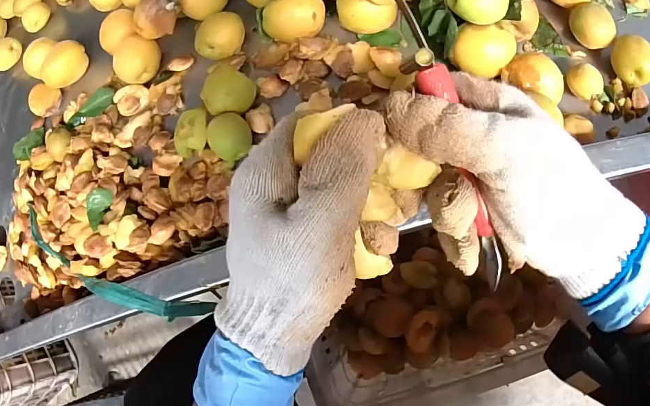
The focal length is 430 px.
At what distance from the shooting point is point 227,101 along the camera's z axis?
34.9cm

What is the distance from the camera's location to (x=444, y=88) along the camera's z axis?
0.201 meters

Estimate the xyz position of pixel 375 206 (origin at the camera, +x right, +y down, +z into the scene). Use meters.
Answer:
(0.024, 0.001, 0.204)

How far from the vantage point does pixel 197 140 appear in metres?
0.357

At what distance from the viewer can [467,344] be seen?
1.714 feet

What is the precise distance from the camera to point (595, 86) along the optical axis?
29.5 cm

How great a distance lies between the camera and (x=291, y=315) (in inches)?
7.56

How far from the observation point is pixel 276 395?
20.4 cm

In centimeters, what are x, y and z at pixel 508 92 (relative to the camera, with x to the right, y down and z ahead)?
(9.1, -6.0, 20.0)

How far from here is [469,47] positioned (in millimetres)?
306

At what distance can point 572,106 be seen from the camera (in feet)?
1.071
